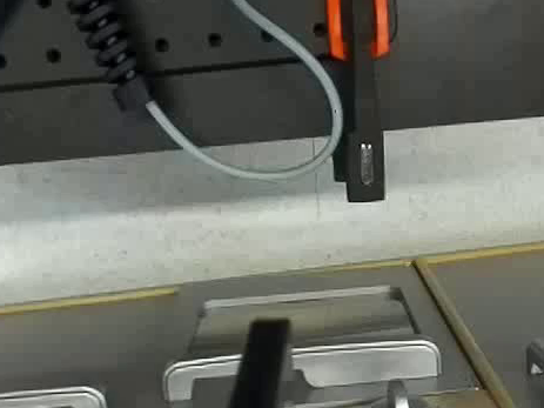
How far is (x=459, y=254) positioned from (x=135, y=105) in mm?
656

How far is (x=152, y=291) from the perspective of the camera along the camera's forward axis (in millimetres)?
1125

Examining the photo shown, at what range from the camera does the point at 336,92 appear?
0.558 m

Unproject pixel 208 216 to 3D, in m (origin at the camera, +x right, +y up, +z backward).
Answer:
(-0.082, -0.018, -1.162)

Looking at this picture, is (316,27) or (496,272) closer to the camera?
(316,27)

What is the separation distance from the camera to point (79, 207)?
1.165 metres

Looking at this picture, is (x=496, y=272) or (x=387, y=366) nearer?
(x=387, y=366)

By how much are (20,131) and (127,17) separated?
0.100 metres

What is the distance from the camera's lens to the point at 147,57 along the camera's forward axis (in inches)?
22.15

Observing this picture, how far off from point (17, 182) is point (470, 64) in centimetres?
75.4

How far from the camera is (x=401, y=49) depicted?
562 millimetres

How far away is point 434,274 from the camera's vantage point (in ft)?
3.353

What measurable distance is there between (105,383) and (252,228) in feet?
1.266

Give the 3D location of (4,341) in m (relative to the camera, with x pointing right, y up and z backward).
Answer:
(-0.292, -0.153, -0.990)

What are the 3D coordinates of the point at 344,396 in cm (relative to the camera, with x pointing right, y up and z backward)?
(6.0, -15.8, -69.6)

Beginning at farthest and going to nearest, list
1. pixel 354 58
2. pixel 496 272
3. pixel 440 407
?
pixel 496 272 > pixel 440 407 > pixel 354 58

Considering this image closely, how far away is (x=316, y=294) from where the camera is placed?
1005 mm

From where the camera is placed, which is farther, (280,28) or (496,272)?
(496,272)

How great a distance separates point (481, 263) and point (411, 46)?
54.5cm

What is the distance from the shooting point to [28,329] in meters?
1.028

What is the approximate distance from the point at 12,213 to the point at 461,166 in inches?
23.22

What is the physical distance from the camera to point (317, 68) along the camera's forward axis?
0.538m

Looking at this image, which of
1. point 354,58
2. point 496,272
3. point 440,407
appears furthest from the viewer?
point 496,272
